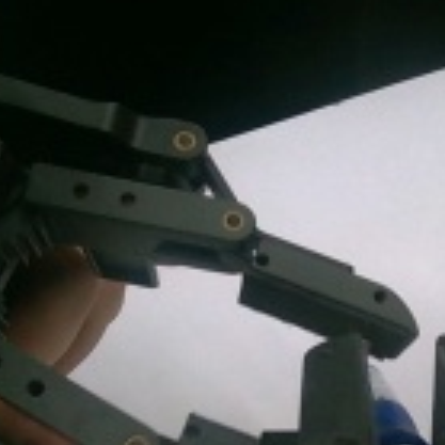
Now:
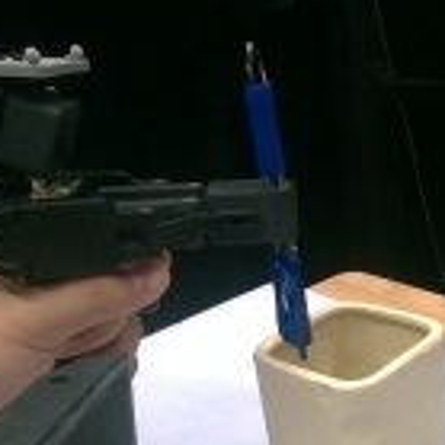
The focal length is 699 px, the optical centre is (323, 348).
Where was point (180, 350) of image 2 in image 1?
[340, 142]
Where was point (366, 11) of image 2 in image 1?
out of view
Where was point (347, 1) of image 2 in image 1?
out of view
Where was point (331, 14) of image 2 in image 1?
out of view
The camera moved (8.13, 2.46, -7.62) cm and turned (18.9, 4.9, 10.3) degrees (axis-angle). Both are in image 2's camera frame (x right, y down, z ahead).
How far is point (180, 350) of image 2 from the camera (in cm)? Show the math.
In image 1: (340, 142)
Lens distortion: small
With the camera's turn undone = (340, 142) rotated by (-18.9, -4.9, -10.3) degrees = (265, 383)
Parallax in x = 265 − 180 = 85 px
Pixels from centre = 265 − 323 = -58 px
Depth = (focal length × move right − pixels from centre × move ahead) / parallax = (699 × 8.13 − (-58) × (-7.62)) / 85 = (5682.87 − 441.96) / 85 = 5240.91 / 85 = 61.7 cm
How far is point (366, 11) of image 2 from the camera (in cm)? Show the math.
In image 1: out of view, so can't triangulate
Depth by eye ≈ 138.5 cm
